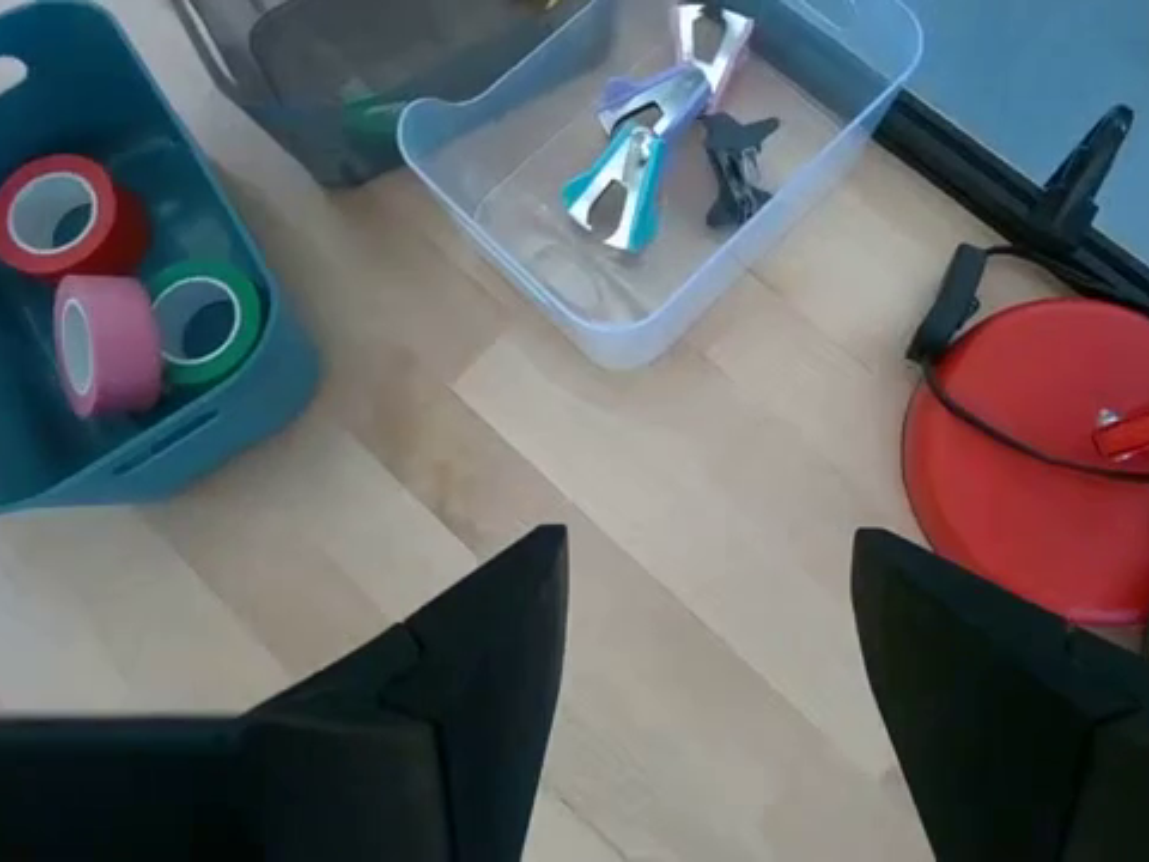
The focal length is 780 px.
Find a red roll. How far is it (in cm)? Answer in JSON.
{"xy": [49, 216], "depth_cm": 37.6}
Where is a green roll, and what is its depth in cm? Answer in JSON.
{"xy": [204, 324], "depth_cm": 37.8}
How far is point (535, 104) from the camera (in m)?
0.395
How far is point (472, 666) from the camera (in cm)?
6.6
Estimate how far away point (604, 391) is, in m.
0.372
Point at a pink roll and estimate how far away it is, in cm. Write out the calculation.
Pixel: (99, 341)
Edge pixels: (100, 275), (114, 413)
Apparent size = √((114 - 100)² + (413 - 275)²) = 139 px
Real size ≈ 6.0 cm
Distance = focal length × real size / apparent size = 780 × 6.0 / 139 = 33.7 cm
